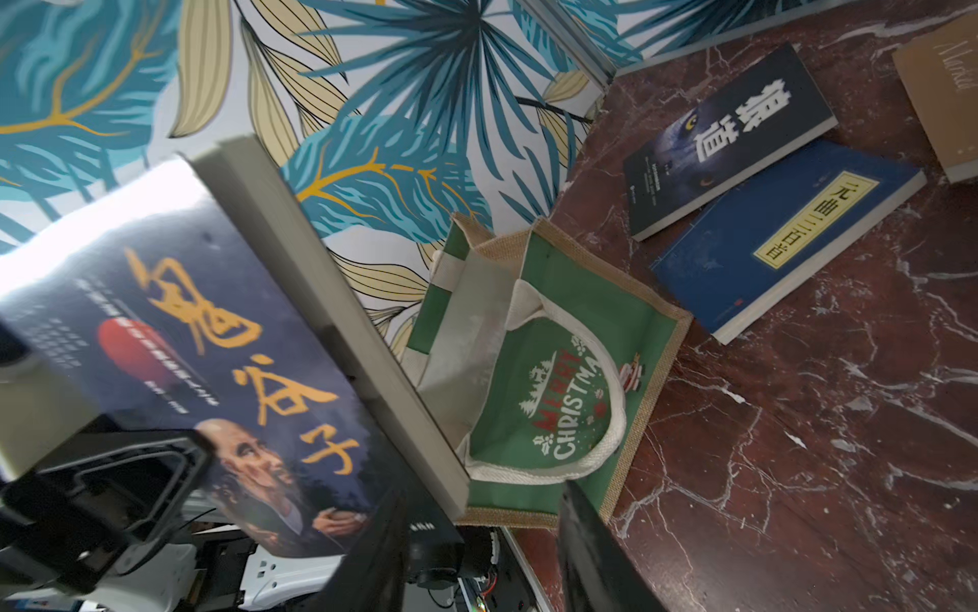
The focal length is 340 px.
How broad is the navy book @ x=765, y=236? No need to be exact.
12 cm.
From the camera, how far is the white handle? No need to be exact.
28 cm.
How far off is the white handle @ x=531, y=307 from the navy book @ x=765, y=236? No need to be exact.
26 cm.
